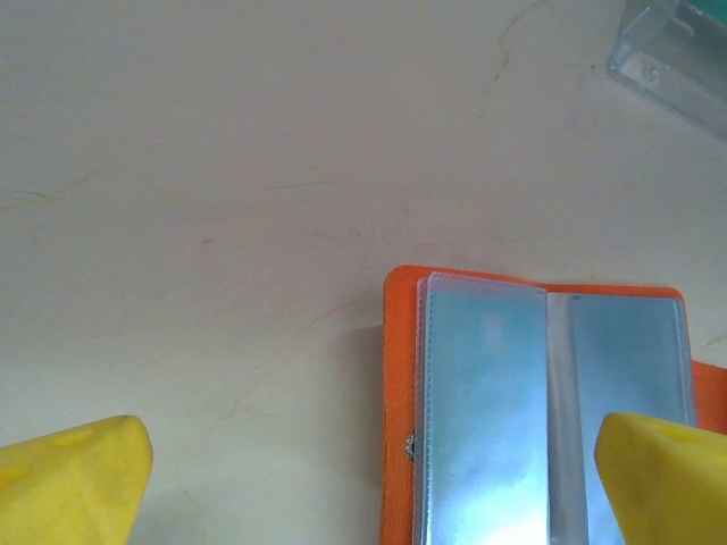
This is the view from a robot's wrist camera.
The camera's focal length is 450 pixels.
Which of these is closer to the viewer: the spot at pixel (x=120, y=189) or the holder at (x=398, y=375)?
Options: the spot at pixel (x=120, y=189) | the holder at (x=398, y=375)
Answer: the holder at (x=398, y=375)
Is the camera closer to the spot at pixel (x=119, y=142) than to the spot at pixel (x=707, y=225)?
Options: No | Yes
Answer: Yes
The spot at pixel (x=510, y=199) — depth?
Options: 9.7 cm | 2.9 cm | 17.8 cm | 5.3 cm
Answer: 17.8 cm
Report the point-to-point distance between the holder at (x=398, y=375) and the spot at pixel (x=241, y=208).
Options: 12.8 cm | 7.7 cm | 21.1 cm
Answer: 7.7 cm
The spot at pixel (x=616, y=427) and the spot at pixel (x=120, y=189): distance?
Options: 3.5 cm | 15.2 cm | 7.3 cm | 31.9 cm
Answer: 15.2 cm
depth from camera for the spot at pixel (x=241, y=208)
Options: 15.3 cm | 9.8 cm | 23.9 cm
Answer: 15.3 cm
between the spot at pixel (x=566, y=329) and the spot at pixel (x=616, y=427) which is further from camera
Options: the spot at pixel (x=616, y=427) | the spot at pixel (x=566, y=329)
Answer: the spot at pixel (x=566, y=329)
